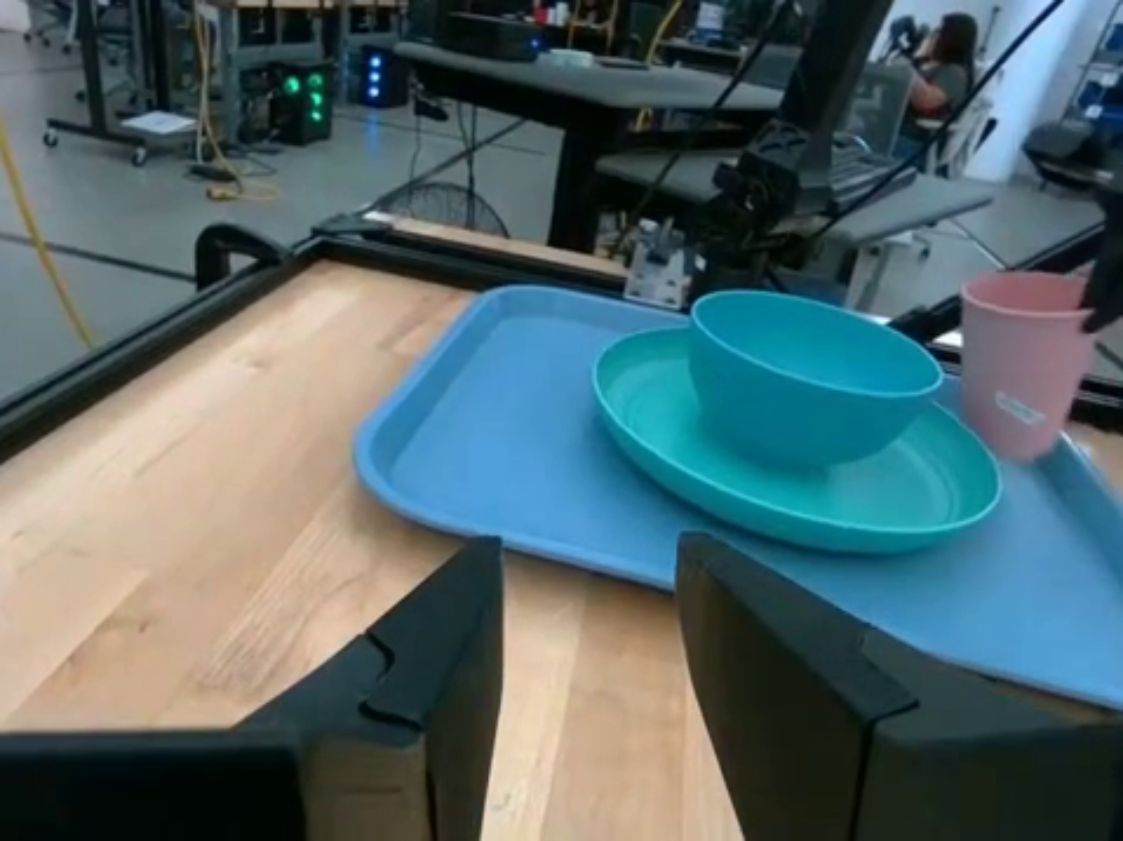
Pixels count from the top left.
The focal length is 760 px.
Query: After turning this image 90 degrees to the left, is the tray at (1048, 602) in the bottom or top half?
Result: top
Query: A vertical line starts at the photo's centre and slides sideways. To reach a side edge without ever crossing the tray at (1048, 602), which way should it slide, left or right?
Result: left
